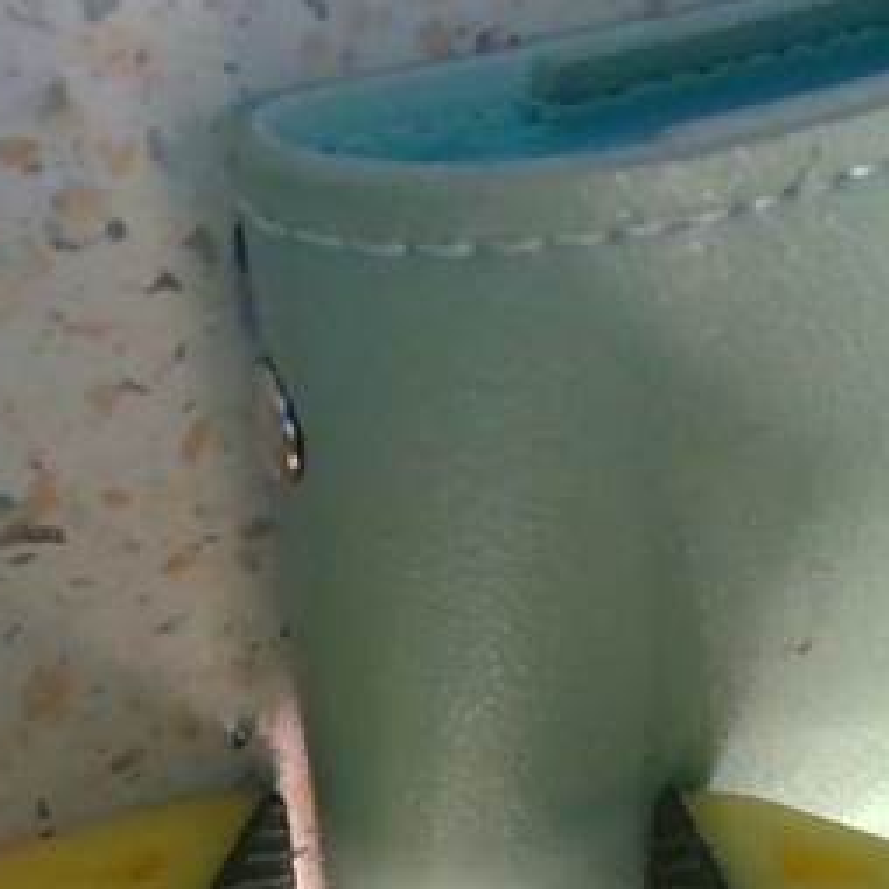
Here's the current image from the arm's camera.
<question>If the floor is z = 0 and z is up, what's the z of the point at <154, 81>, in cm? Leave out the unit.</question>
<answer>0.0</answer>
